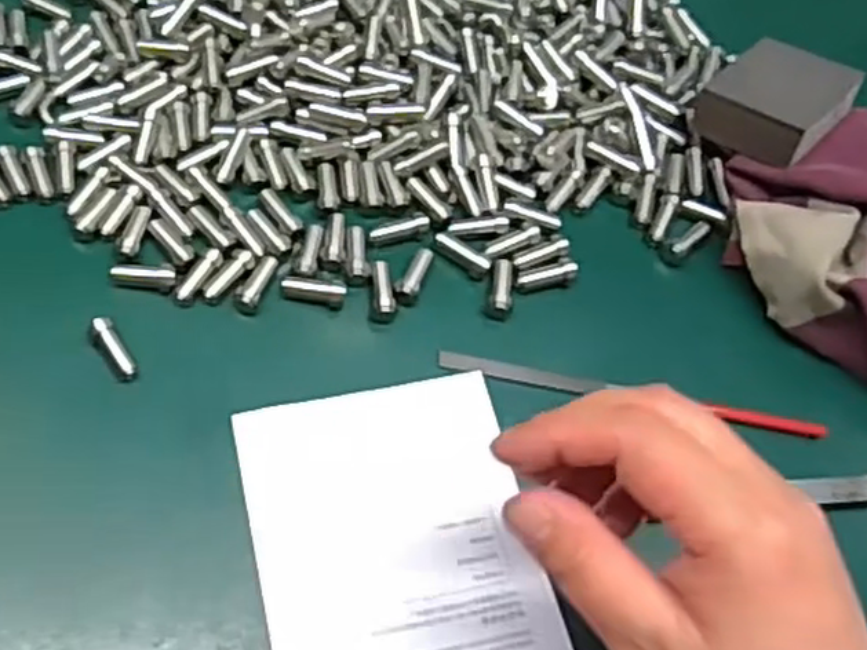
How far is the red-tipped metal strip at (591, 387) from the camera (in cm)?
39.2
